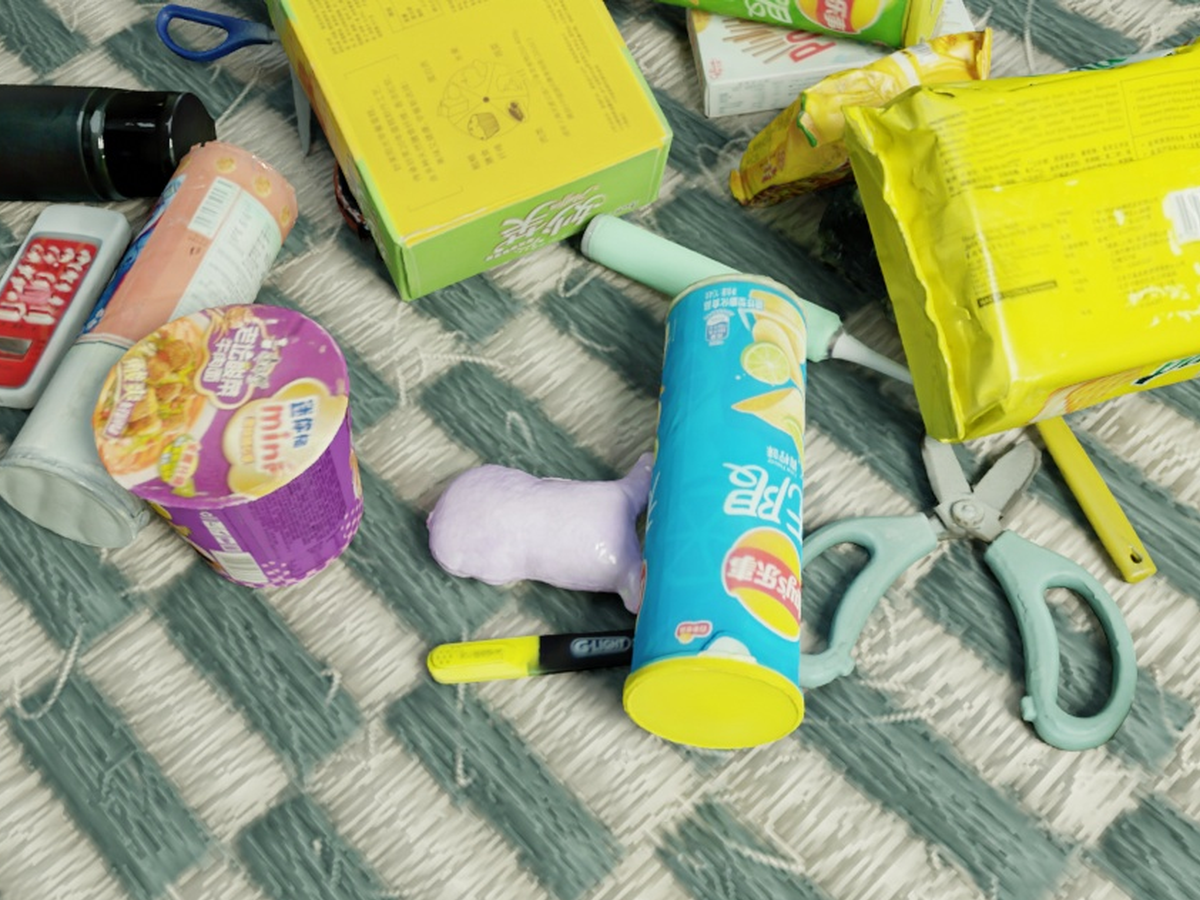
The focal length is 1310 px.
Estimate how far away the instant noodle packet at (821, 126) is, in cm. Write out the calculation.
Opposite edges: (739, 202), (988, 28)
Actual size parallel to the image plane ~ 15.4 cm
Size in pixels = sqrt((988 - 739)**2 + (202 - 28)**2) = 304 px
Distance = focal length * actual size / size in pixels = 1310 * 15.4 / 304 = 66.4 cm
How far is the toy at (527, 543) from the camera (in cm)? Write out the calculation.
Opposite edges: (428, 537), (639, 537)
Actual size parallel to the image plane ~ 9.7 cm
Size in pixels = 639 - 428 = 211 px
Distance = focal length * actual size / size in pixels = 1310 * 9.7 / 211 = 60.2 cm
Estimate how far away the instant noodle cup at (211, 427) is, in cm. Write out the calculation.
Opposite edges: (241, 303), (241, 585)
Actual size parallel to the image plane ~ 12.9 cm
Size in pixels = 585 - 303 = 282 px
Distance = focal length * actual size / size in pixels = 1310 * 12.9 / 282 = 59.9 cm
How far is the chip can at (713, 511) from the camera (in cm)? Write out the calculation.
Opposite edges: (715, 277), (712, 748)
Actual size parallel to the image plane ~ 20.6 cm
Size in pixels = sqrt((715 - 712)**2 + (748 - 277)**2) = 471 px
Distance = focal length * actual size / size in pixels = 1310 * 20.6 / 471 = 57.3 cm
